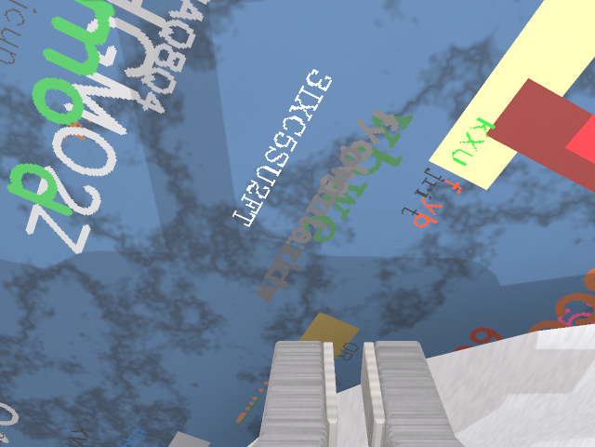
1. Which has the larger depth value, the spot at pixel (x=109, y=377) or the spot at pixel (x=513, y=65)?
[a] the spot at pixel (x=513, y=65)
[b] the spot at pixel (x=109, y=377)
[b]
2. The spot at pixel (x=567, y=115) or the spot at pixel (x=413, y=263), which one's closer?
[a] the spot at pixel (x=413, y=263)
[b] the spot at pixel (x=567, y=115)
[b]
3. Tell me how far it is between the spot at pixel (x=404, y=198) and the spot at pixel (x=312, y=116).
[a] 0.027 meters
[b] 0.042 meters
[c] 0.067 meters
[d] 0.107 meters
[a]
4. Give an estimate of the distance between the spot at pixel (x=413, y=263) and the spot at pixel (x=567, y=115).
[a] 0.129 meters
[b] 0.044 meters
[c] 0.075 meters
[b]
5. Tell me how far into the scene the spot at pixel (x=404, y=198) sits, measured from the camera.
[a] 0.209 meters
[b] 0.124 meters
[b]
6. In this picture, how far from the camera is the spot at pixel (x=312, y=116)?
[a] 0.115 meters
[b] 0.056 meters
[a]
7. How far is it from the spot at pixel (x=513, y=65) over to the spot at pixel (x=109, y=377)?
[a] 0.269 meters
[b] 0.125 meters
[b]
